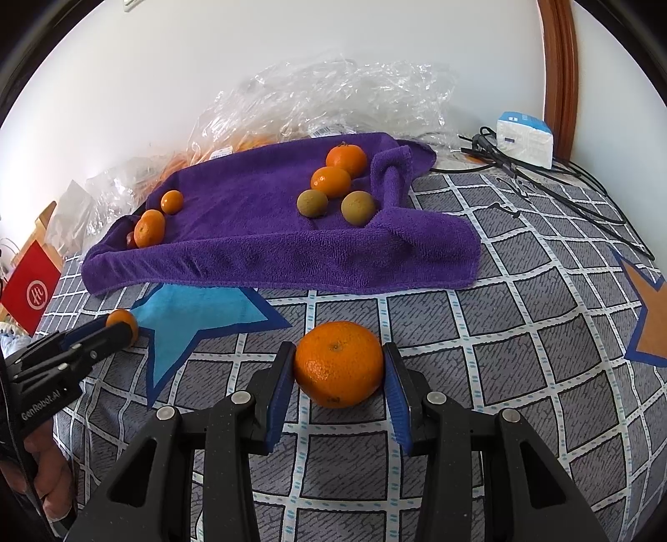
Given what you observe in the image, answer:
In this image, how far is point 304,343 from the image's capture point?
0.110 metres

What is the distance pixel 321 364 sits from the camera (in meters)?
0.099

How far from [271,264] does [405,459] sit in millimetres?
130

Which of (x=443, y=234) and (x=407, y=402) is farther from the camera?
(x=443, y=234)

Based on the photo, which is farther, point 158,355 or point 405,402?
point 158,355

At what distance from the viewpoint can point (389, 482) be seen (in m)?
0.082

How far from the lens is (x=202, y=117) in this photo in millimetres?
332

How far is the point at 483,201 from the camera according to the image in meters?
0.195

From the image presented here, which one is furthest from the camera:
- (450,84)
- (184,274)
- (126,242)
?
(450,84)

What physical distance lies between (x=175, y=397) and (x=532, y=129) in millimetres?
465

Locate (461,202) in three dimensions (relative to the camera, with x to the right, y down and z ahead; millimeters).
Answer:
(108, -71, 201)

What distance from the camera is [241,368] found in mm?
133

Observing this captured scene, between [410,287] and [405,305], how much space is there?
0.013 metres

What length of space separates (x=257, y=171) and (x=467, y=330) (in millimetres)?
306

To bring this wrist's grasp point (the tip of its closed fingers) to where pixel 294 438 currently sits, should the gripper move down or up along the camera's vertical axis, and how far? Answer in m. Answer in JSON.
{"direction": "down", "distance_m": 0.036}

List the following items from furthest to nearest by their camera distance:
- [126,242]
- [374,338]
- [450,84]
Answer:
1. [450,84]
2. [126,242]
3. [374,338]

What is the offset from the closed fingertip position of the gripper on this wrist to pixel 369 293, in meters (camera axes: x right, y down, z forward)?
(0.017, -0.031, 0.024)

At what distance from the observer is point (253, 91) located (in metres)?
0.319

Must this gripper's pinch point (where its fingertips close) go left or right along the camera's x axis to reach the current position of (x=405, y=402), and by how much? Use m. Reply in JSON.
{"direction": "right", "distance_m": 0.021}

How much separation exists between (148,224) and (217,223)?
8.2 cm

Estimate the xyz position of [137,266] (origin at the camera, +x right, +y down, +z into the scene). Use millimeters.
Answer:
(-184, -16, 183)

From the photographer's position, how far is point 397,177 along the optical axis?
0.605 feet

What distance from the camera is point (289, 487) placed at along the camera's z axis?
8.6cm

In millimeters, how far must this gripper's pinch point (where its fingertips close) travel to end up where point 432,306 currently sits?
58

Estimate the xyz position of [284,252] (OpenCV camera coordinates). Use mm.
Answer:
(-32, -19, 148)

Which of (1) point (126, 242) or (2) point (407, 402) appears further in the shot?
(1) point (126, 242)

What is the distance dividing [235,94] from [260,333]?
39.1 centimetres
